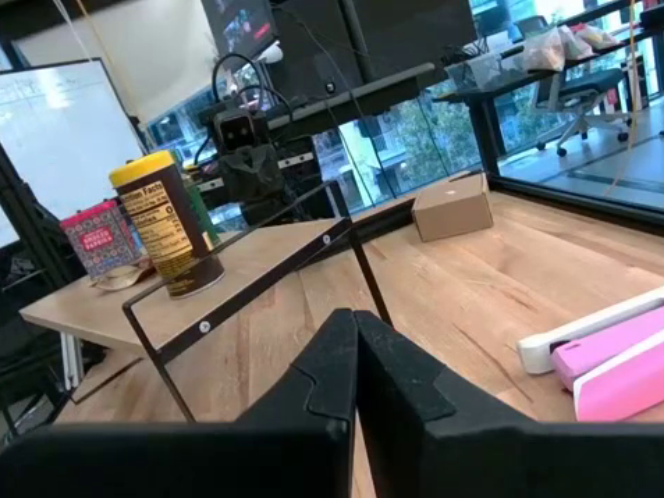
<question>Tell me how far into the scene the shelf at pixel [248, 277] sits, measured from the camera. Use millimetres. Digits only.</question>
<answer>330</answer>
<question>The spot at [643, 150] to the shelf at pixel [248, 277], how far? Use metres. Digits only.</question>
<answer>3.628</answer>
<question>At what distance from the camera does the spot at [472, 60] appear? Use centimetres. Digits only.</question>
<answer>241.2</answer>
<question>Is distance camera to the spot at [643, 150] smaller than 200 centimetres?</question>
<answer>no</answer>
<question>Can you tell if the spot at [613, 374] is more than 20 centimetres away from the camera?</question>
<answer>yes</answer>
